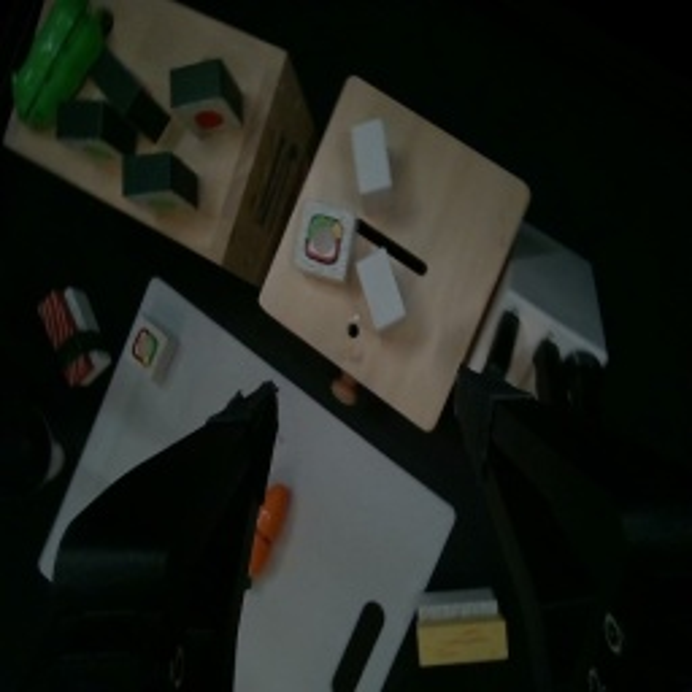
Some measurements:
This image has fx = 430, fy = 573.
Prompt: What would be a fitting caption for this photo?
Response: Toy sushi and pretend vegetables on boards in a dim scene, seen between a gripper's fingers.

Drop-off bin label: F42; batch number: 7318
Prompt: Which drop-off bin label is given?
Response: F42

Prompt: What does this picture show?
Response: It shows a robot or hand-held gripper's dark fingers above a dark surface with cutting boards, toy sushi pieces and other play food.

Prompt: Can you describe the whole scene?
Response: In a dimly lit scene, a white cutting board holds an orange toy carrot and a small sushi piece, while a wooden board beyond it holds another sushi piece and two white blocks. A wooden box at the upper left carries dark-wrapped sushi pieces and a shiny green toy vegetable, and a block with dark-handled knives sits at the right. Two dark gripper fingers reach in from the bottom.

Prompt: For my depth test, please say which of the knife block at (547,323) and the spot at pixel (652,333) is the farther object.
Response: the spot at pixel (652,333)

